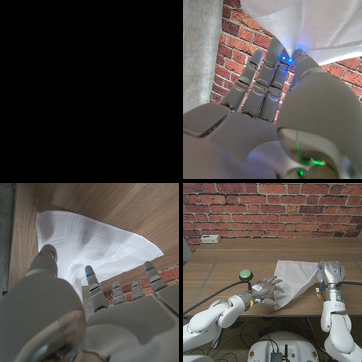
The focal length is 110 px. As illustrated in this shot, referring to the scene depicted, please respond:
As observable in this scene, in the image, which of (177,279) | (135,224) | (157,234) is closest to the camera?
(135,224)

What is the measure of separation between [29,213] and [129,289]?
81.0 centimetres

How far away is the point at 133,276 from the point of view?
63.8 centimetres

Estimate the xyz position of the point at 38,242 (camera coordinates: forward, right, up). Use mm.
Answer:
(192, -82, 45)

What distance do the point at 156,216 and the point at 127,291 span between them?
0.724m

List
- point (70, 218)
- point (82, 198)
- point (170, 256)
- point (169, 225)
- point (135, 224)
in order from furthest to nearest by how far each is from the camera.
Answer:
point (170, 256)
point (169, 225)
point (135, 224)
point (70, 218)
point (82, 198)

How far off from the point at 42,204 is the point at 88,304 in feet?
3.238

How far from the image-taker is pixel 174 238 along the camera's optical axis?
0.274m

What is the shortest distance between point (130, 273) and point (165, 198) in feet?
1.400

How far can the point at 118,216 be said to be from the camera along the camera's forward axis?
0.559 ft

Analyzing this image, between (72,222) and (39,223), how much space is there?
4.5 cm

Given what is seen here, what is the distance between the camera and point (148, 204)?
15.6 cm

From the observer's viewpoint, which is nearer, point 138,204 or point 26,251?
point 138,204

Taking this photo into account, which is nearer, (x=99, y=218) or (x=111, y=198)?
(x=111, y=198)

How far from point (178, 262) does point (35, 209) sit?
0.665 m

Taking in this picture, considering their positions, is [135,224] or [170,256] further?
[170,256]

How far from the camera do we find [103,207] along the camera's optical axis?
15.1 centimetres

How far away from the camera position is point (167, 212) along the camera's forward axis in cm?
17.7

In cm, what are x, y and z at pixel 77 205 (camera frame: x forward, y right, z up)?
(14.4, -1.4, 7.8)

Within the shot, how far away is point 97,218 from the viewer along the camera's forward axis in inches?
6.64

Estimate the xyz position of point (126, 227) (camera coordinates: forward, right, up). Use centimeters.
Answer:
(19.8, 6.9, 7.6)

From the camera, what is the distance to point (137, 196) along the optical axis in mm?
142

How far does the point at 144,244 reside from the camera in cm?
26.0
